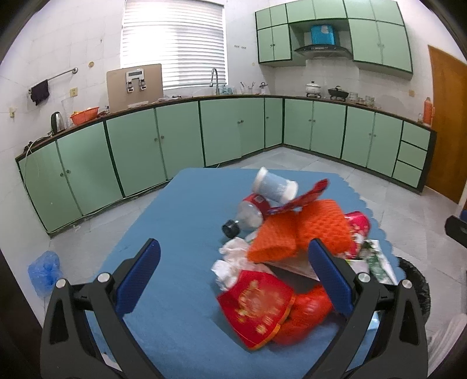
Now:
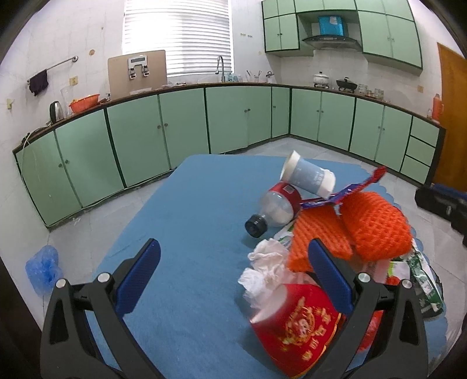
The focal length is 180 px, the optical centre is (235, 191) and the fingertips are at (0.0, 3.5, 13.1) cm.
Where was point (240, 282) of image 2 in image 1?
[213, 270]
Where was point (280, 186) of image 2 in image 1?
[252, 196]
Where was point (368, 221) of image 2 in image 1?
[311, 223]
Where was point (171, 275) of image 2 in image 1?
[162, 267]
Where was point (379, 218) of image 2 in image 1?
[321, 221]
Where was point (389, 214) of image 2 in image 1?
[331, 218]
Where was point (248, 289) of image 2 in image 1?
[218, 275]
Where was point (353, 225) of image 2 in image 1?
[300, 227]
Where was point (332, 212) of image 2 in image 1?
[291, 217]
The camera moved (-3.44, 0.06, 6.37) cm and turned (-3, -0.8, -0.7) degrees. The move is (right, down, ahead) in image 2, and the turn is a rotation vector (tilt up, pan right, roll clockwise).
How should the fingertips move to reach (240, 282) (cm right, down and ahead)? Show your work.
Same point in image 1: (213, 270)
Lens distortion: too large to triangulate
Estimated depth ~ 17.4 cm
Right of the camera ~ 0.5 cm
Down from the camera ~ 9.7 cm
From the fingertips = (right, down, depth) - fingertips = (0.5, 9.7, 17.4) - (0.0, 3.5, 13.1) = (0.5, 6.2, 4.3) cm
Would the fingertips close on that exact spot? no
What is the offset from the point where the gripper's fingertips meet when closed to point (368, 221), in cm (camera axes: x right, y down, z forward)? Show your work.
Same point in image 1: (311, 223)
Lens distortion: too large to triangulate
Estimated depth ~ 14.4 cm
Right of the camera ~ 13.5 cm
Down from the camera ~ 3.1 cm
From the fingertips = (right, down, depth) - fingertips = (13.5, 3.1, 14.4) - (0.0, 3.5, 13.1) = (13.5, -0.4, 1.3) cm
Would the fingertips close on that exact spot? no
